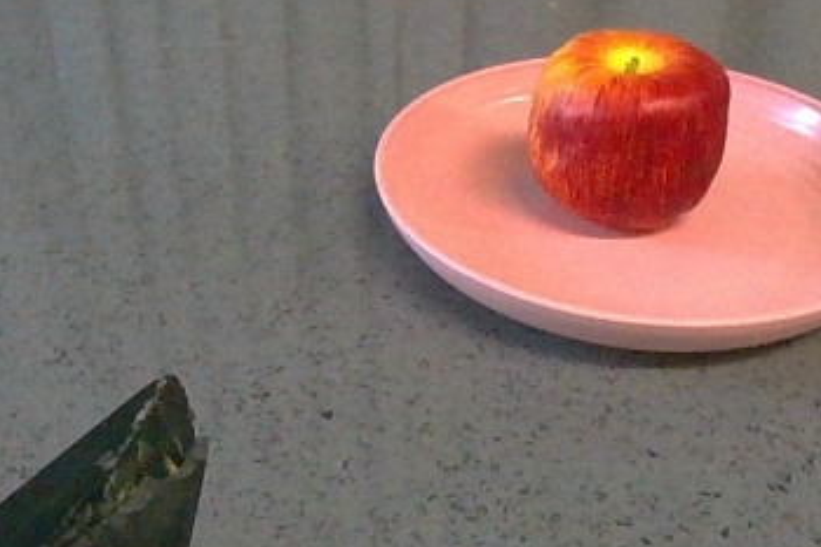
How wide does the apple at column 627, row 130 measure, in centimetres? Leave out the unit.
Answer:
6.8
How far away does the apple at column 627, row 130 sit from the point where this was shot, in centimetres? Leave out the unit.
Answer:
30.7
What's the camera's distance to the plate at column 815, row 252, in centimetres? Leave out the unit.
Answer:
33.3
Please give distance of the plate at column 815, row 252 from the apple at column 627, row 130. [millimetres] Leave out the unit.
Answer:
86
